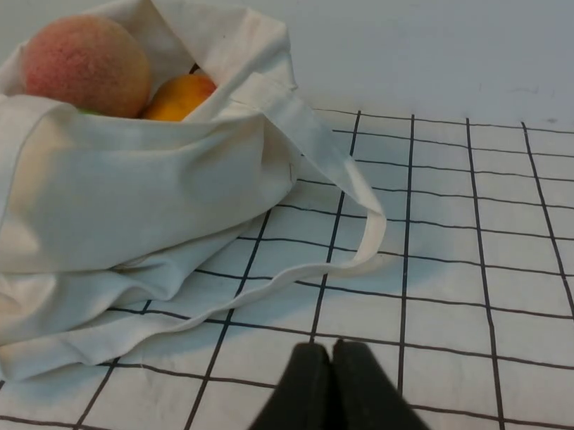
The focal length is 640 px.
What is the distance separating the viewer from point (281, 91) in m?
0.366

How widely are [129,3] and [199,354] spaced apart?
236mm

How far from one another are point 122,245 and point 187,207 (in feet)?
0.128

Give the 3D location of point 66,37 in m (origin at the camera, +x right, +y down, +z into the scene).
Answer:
(-0.127, -0.103, 0.378)

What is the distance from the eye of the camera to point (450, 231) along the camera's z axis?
43.3 centimetres

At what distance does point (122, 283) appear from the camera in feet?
1.141

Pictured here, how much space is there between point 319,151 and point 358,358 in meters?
0.269

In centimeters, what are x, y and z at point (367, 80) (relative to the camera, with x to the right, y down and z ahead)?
(7.2, -12.1, 57.5)

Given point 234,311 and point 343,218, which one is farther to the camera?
point 343,218

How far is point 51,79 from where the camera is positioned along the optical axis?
0.371m

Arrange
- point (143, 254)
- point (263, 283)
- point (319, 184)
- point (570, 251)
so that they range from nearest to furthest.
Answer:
point (143, 254) → point (263, 283) → point (570, 251) → point (319, 184)

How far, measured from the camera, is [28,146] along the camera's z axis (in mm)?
301

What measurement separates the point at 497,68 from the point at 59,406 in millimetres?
438

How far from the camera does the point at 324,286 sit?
0.383 metres

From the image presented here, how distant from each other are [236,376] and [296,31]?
0.338 meters

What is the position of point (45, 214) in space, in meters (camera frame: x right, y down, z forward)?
(-0.115, 0.000, 0.310)

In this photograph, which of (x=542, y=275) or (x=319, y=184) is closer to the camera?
(x=542, y=275)

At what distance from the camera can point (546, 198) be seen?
0.471 meters

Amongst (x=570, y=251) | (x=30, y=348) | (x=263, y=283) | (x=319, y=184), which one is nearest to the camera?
(x=30, y=348)

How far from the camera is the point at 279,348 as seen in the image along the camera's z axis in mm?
340

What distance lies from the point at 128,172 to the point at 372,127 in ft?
0.956

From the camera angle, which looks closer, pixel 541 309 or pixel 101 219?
pixel 101 219

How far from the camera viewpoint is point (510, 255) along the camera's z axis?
0.413 meters
